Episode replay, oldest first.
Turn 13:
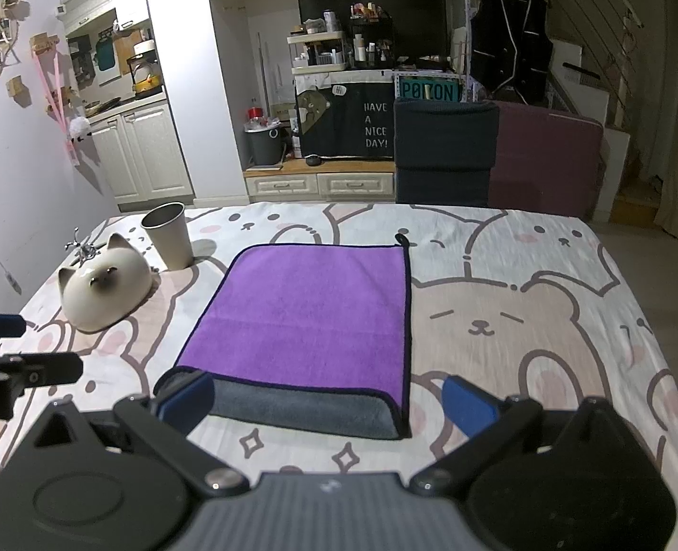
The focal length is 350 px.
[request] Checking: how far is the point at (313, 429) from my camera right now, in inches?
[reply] Roughly 13.5 in.
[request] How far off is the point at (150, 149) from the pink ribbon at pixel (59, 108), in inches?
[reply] Roughly 60.6 in.
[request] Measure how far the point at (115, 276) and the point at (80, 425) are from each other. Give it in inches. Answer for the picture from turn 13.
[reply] Roughly 20.1 in.
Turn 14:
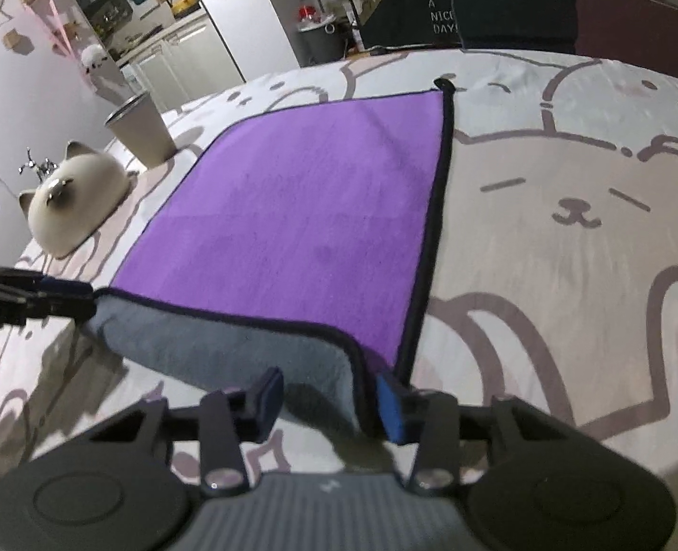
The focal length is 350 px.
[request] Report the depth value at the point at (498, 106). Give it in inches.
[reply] Roughly 11.4 in.
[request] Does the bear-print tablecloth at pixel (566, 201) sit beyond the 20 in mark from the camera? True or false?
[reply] False.
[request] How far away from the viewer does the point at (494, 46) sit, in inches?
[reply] Roughly 31.9 in.
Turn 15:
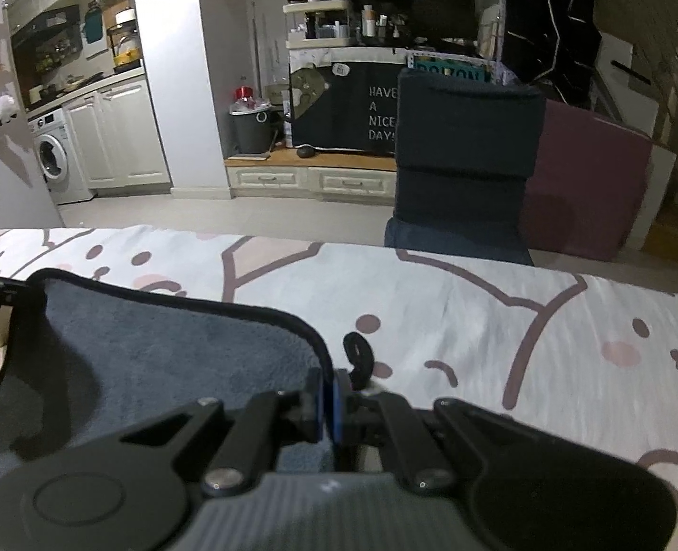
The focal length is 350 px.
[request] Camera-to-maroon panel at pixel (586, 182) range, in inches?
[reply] Roughly 51.2 in.
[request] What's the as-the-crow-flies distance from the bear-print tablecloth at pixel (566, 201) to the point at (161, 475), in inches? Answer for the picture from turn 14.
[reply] Roughly 10.2 in.
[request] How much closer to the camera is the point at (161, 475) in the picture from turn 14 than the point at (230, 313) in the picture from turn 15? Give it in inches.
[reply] 5.7 in.
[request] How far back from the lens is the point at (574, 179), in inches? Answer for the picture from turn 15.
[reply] Roughly 51.4 in.
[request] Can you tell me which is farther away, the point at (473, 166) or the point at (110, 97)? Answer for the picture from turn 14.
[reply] The point at (110, 97).
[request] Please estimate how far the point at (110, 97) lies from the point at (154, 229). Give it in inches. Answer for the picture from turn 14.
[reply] Roughly 40.9 in.
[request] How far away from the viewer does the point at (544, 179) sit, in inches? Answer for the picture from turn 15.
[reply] Roughly 52.7 in.
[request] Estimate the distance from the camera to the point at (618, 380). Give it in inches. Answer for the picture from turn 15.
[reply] Roughly 8.3 in.
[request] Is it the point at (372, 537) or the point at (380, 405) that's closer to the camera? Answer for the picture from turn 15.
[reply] The point at (372, 537).
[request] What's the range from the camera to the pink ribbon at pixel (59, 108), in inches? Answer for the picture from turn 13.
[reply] Roughly 31.9 in.
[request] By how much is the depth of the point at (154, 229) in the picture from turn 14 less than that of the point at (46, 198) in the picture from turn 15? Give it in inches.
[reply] 21.0 in.
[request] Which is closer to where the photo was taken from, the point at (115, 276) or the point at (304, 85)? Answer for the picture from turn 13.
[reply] The point at (115, 276).
